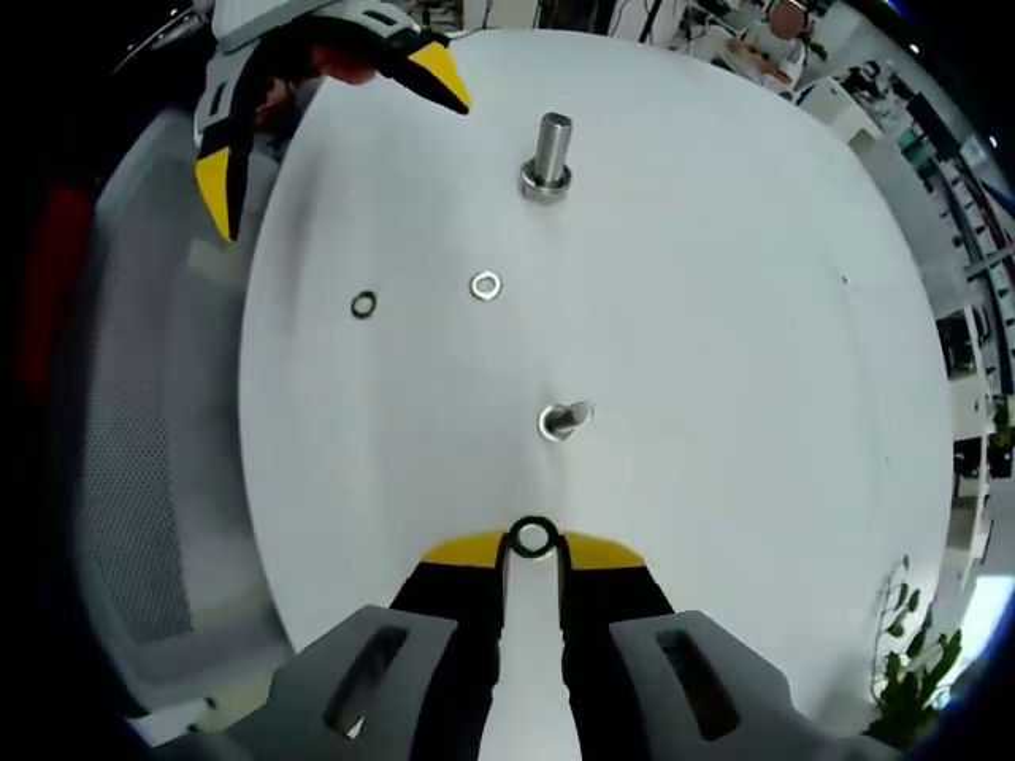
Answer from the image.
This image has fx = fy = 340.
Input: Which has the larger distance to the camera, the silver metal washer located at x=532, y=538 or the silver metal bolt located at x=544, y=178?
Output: silver metal bolt
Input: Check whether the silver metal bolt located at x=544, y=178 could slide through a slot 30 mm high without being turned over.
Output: no
